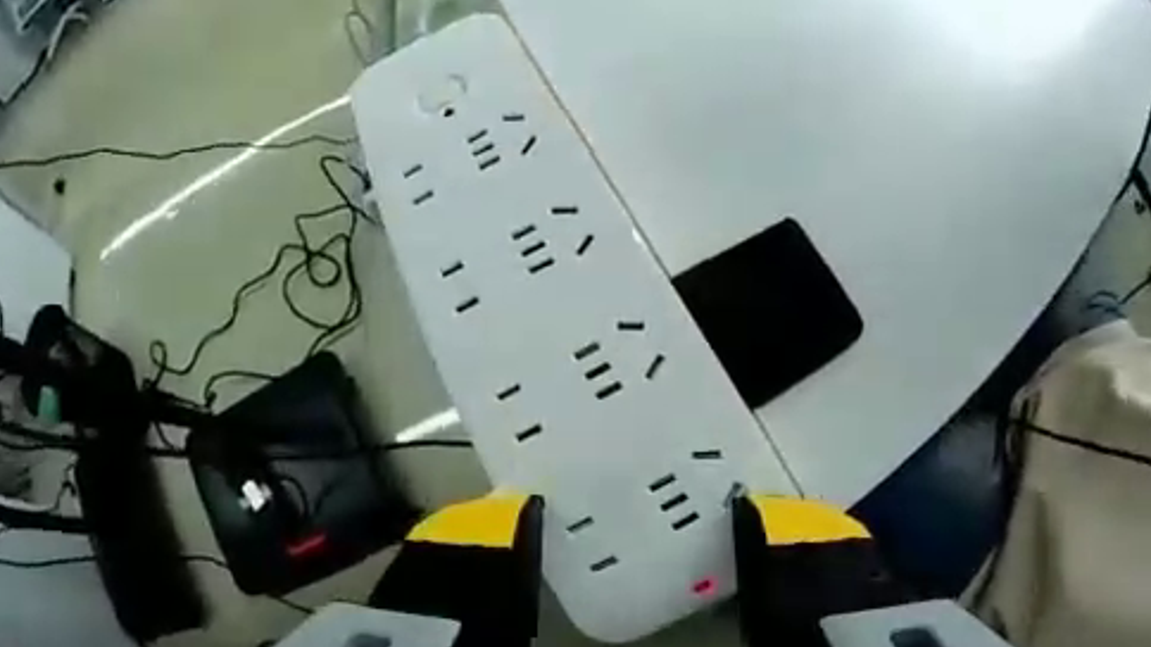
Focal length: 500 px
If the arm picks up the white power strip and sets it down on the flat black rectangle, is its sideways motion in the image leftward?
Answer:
No
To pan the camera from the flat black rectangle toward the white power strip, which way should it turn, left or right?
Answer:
Left
